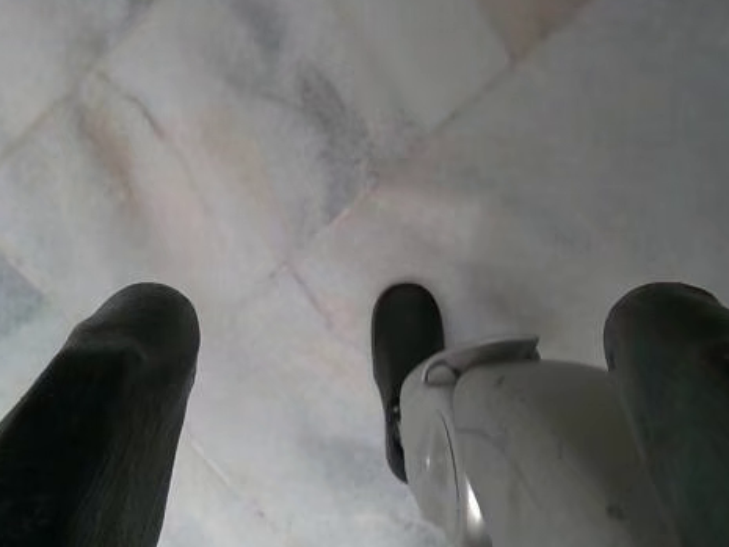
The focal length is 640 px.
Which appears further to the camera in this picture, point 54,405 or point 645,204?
point 645,204

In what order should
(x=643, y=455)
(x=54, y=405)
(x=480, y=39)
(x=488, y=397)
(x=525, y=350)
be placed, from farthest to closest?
(x=480, y=39) > (x=525, y=350) > (x=488, y=397) > (x=643, y=455) > (x=54, y=405)

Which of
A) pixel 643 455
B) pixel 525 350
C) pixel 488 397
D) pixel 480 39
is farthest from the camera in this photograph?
pixel 480 39

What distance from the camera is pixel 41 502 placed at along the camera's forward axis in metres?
0.058

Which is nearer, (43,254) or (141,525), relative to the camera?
(141,525)

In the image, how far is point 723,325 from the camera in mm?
84

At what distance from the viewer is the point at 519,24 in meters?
0.610

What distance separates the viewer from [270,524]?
628mm

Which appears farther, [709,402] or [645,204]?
[645,204]

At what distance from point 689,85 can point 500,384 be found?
19.75 inches

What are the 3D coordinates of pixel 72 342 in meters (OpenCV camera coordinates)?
(-0.036, 0.008, 0.079)

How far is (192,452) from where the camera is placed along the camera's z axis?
24.64 inches

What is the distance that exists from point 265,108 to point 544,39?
27.0cm

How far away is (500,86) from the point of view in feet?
2.002

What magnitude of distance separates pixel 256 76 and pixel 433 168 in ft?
0.619

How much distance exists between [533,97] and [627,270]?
0.609ft

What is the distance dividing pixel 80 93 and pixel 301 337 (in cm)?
31.4

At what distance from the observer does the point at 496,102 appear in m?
0.610

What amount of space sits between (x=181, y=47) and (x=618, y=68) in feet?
1.352

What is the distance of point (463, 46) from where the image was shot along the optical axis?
0.610 m

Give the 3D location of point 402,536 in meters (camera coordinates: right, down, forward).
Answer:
(0.037, 0.257, 0.626)

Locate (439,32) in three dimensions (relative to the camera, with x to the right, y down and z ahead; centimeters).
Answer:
(7.1, -22.6, 61.0)

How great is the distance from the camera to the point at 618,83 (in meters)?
0.609
